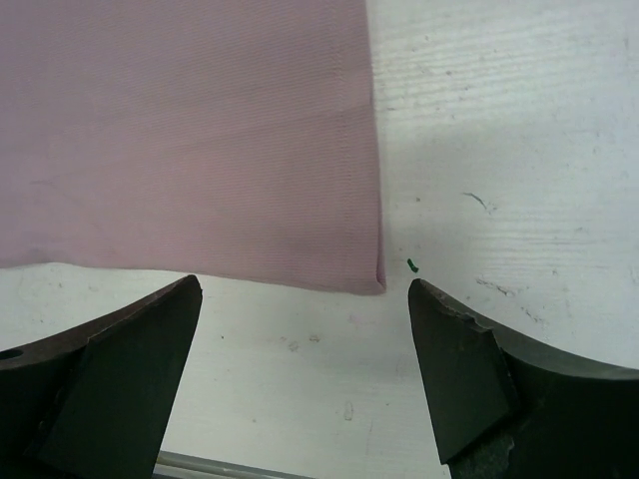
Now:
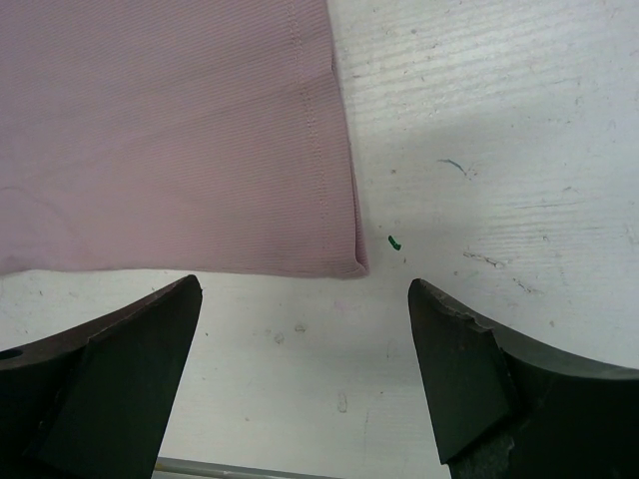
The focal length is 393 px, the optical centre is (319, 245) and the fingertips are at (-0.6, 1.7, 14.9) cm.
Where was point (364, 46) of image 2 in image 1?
[401, 81]
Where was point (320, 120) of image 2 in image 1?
[354, 146]
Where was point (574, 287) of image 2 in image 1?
[578, 320]
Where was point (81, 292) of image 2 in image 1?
[101, 288]
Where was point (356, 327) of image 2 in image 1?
[369, 341]
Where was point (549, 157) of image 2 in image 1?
[565, 199]
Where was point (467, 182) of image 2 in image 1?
[487, 215]
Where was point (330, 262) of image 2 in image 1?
[350, 278]
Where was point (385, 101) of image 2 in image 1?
[416, 134]
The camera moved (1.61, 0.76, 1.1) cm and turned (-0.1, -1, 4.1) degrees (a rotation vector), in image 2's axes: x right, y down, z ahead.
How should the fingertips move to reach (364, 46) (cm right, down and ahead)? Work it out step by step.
In image 1: (401, 81)
Lens distortion: small
Corrected for the turn = (401, 81) rotated by (0.1, 1, -4.1) degrees = (396, 74)
Shift in x = 396 - 364 = 32 px
Pixels from centre = 396 - 319 = 77 px
Depth = (focal length · move right - pixels from centre · move ahead) / shift = (393 · 1.61 - 77 · 1.1) / 32 = (632.73 - 84.7) / 32 = 548.03 / 32 = 17.1 cm
Right of the camera = (x - centre x) · depth / focal length = (364 - 319) · 17.1 / 393 = 2.0 cm
Down from the camera = (y - centre y) · depth / focal length = (46 - 245) · 17.1 / 393 = -8.7 cm
Offset = (right, down, depth) - fingertips = (2.0, -8.7, 17.1) - (-0.6, 1.7, 14.9) = (2.6, -10.4, 2.2) cm
Between the fingers? no
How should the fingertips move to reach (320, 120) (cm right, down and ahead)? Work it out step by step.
In image 1: (354, 146)
Lens distortion: small
Corrected for the turn = (354, 146) rotated by (0.1, 1, -4.1) degrees = (354, 143)
Shift in x = 354 - 320 = 34 px
Pixels from centre = 354 - 319 = 35 px
Depth = (focal length · move right - pixels from centre · move ahead) / shift = (393 · 1.61 - 35 · 1.1) / 34 = (632.73 - 38.5) / 34 = 594.23 / 34 = 17.5 cm
Right of the camera = (x - centre x) · depth / focal length = (320 - 319) · 17.5 / 393 = 0.0 cm
Down from the camera = (y - centre y) · depth / focal length = (120 - 245) · 17.5 / 393 = -5.6 cm
Offset = (right, down, depth) - fingertips = (0.0, -5.6, 17.5) - (-0.6, 1.7, 14.9) = (0.6, -7.3, 2.6) cm
Between the fingers? no
